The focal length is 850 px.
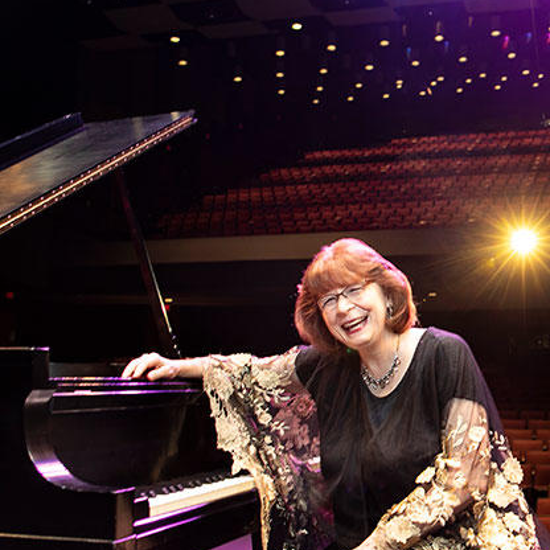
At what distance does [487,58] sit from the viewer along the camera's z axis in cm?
1534

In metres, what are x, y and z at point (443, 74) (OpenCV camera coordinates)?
(3.21, -3.81, 16.20)

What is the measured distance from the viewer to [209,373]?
2.05 meters

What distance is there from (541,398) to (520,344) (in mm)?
1455

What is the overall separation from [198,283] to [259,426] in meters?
11.1

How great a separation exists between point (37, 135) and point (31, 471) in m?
1.64

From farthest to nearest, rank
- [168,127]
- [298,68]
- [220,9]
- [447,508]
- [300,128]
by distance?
[300,128]
[298,68]
[220,9]
[168,127]
[447,508]

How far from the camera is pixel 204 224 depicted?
13951 mm

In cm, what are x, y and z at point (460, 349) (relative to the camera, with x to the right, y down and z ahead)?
(38, 15, 172)

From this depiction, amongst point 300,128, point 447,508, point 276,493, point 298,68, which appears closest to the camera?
point 447,508

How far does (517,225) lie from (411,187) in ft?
10.8

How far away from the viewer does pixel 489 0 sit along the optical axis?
1249 cm

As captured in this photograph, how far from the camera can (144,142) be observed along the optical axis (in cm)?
251

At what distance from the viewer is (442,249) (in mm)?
12295

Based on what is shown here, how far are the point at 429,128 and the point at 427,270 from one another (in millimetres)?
8519

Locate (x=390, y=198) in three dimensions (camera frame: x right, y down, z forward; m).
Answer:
(2.02, -1.33, 14.81)

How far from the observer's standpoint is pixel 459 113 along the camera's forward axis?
796 inches

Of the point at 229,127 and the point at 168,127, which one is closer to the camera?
the point at 168,127

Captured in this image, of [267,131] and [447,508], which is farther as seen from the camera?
[267,131]

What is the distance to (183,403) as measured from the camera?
212 centimetres

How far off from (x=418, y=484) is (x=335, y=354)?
14.6 inches

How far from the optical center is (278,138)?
17997 mm

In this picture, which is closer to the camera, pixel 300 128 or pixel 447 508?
pixel 447 508
